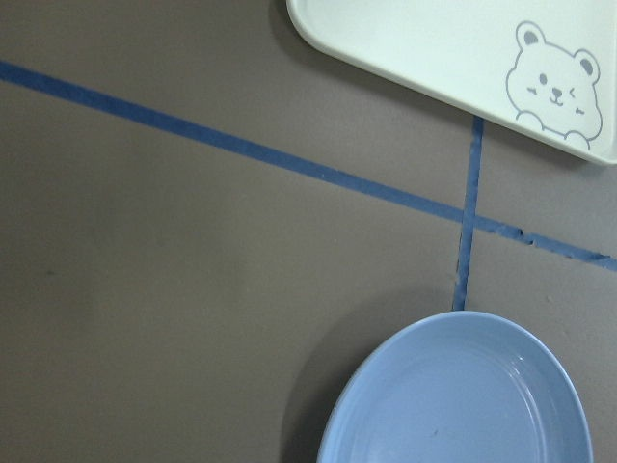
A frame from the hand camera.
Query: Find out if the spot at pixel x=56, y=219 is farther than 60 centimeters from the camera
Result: no
